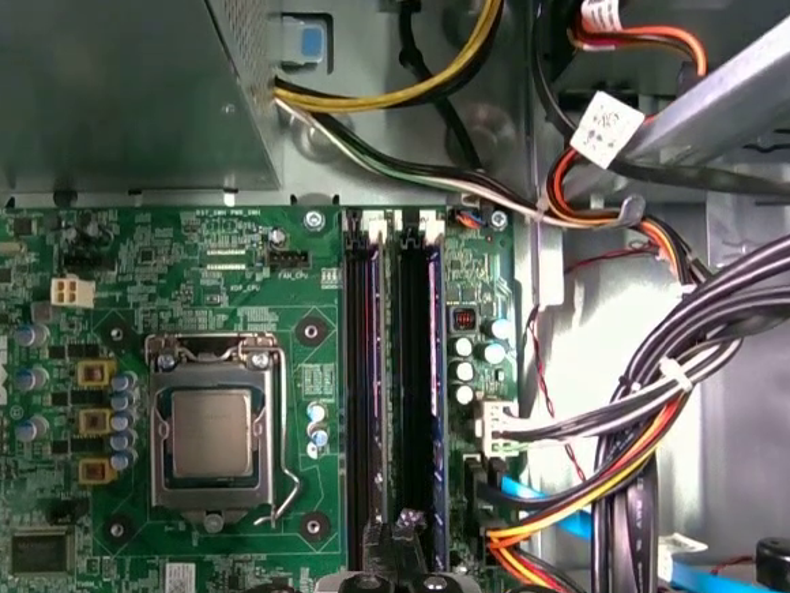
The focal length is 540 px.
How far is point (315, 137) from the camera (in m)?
0.224
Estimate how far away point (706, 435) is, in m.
0.232
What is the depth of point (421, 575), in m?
0.110
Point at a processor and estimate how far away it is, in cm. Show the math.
Position in the image: (213, 431)
Opposite edges: (213, 389), (213, 479)
Span in the image = 479 − 389 = 90 px
Physical span ≈ 3.4 cm
Distance from the camera = focal length × physical span / span in the image = 540 × 3.4 / 90 = 20.4 cm
